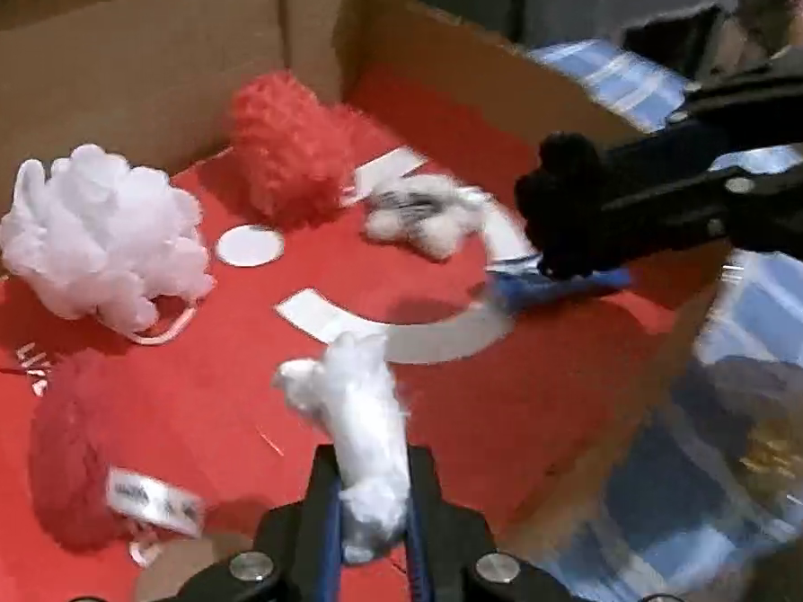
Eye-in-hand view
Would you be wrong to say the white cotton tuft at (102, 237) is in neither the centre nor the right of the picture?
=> No
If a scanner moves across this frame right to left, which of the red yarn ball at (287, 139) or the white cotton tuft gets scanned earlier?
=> The red yarn ball
